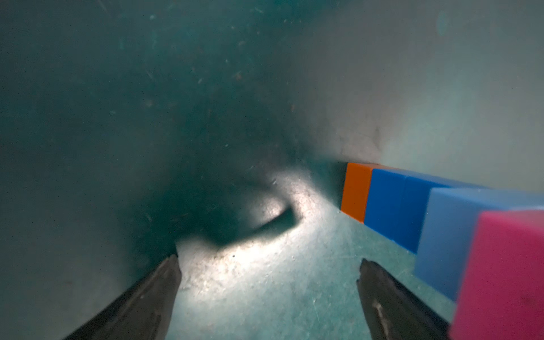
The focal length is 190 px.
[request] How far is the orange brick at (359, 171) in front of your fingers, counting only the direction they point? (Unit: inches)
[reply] Measured along the approach axis, the fingertips are short of the orange brick by 1.4 inches.
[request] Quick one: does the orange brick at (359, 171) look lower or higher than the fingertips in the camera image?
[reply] The orange brick at (359, 171) is higher in the camera image.
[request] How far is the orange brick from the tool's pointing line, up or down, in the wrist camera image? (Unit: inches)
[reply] To bring the jaws onto the orange brick vertically in the wrist view, the gripper should travel 1.4 inches up.
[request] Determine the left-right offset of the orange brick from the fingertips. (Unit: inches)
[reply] Seen from the wrist camera, the orange brick is offset from the fingertips by 2.1 inches to the right.
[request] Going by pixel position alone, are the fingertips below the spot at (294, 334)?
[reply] No.
